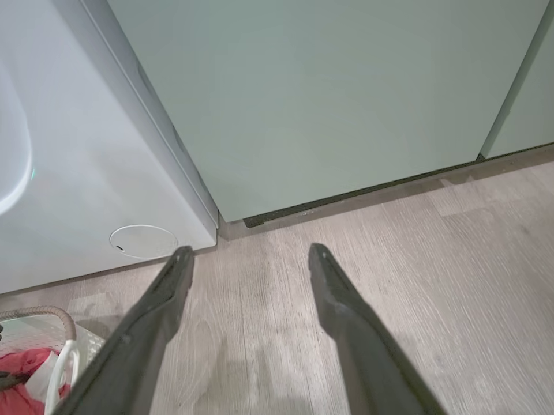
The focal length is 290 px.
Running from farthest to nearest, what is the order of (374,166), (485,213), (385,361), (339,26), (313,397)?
(485,213)
(374,166)
(313,397)
(339,26)
(385,361)

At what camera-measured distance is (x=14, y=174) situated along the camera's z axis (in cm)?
32.5

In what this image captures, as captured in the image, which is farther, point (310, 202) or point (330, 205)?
point (330, 205)

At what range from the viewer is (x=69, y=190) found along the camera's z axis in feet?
1.130

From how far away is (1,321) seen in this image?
358 mm

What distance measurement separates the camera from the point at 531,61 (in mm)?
344

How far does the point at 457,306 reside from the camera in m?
0.426

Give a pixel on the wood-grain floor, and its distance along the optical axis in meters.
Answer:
(457, 276), 0.454 meters

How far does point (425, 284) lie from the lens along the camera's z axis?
1.486 ft

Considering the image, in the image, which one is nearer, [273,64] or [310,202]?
[273,64]

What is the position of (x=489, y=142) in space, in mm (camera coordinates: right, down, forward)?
(320, -99, 452)

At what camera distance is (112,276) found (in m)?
0.548

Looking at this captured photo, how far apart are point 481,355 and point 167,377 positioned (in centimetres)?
44.3

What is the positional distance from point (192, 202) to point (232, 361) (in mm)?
249

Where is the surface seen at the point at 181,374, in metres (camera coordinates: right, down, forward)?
(-0.147, 0.259, 0.420)

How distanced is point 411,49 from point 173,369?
0.530 m

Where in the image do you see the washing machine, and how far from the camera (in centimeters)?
[69, 172], 32.2 centimeters

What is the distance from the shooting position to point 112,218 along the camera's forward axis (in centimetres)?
40.4

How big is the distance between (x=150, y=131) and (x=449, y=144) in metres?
0.415
